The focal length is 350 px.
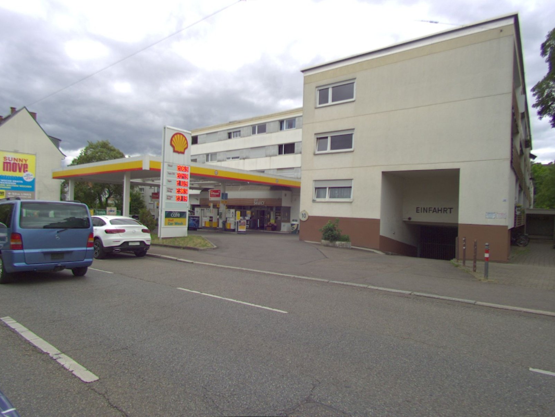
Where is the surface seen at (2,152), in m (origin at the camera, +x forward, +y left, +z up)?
(45.72, 38.19, 7.62)

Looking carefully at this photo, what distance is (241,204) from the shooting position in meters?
39.4

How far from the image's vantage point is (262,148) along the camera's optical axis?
132ft

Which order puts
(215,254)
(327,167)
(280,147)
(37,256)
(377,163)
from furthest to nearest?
(280,147), (327,167), (377,163), (215,254), (37,256)

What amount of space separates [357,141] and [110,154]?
157 ft

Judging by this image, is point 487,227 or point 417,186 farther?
point 417,186

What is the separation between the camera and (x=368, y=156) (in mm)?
18507

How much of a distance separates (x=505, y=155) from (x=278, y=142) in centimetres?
2580

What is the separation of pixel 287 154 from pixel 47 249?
3336cm

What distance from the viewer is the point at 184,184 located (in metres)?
19.0

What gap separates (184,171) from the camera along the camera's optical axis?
19156mm

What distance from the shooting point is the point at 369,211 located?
18427 mm

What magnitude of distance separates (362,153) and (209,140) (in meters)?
31.3

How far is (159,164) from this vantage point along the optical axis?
22.2 meters

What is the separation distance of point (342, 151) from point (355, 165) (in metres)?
1.18

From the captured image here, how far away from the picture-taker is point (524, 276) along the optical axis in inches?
385

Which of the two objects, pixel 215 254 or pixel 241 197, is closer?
pixel 215 254

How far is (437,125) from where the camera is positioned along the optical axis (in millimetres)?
16674

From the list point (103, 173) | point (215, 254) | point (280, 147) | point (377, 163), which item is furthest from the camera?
point (280, 147)

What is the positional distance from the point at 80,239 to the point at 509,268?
13.2m

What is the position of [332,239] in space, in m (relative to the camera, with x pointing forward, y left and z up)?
(17.18, -2.68, -1.49)

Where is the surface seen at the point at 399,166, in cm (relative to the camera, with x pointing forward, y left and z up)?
(1761, -601, 200)

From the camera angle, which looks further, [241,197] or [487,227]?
[241,197]
